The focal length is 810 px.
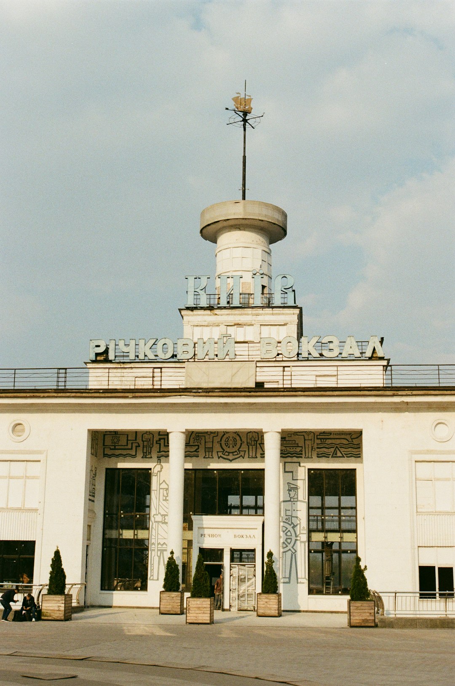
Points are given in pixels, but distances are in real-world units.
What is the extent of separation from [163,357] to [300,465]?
9.47 m

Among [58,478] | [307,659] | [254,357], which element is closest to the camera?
[307,659]

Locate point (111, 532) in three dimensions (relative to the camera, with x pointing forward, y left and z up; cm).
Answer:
(4062, 583, -953)

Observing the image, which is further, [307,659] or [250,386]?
[250,386]

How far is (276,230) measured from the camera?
5256 centimetres

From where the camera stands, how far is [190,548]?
3959 cm

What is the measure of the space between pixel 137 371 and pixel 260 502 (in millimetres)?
10590

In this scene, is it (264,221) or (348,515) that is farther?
(264,221)

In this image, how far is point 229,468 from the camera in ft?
133

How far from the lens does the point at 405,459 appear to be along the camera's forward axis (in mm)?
37094

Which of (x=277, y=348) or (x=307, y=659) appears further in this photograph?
(x=277, y=348)

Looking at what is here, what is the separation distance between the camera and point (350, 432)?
4012 cm

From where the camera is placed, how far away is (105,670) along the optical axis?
18.5 meters

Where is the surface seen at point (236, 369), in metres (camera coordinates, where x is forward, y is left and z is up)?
(40.22, -0.43, -1.30)

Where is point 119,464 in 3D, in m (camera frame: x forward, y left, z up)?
(41.34, 5.53, -6.21)

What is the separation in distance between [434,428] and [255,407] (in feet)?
27.4

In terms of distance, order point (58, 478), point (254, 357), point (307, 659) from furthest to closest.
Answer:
point (254, 357), point (58, 478), point (307, 659)

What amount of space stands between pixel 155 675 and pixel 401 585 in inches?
801

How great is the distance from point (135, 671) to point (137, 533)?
871 inches

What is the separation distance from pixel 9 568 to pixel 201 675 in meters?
22.6

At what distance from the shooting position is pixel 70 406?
127 feet

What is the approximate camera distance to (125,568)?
40.2 m

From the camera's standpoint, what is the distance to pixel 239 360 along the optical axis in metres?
45.5
